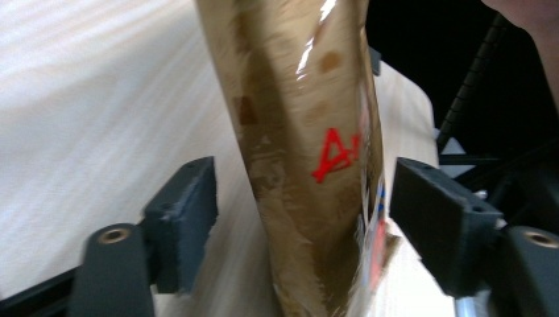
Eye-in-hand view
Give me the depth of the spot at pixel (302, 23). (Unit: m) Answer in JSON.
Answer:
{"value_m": 0.051}
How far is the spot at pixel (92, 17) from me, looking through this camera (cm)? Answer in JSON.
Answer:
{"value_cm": 16.5}
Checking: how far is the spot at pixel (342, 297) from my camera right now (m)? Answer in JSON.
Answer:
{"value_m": 0.082}
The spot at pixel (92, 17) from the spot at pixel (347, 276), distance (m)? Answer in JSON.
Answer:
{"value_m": 0.191}
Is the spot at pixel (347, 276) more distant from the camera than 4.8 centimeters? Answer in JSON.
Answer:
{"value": true}
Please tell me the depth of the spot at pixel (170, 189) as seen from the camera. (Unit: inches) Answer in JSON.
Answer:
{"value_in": 2.9}
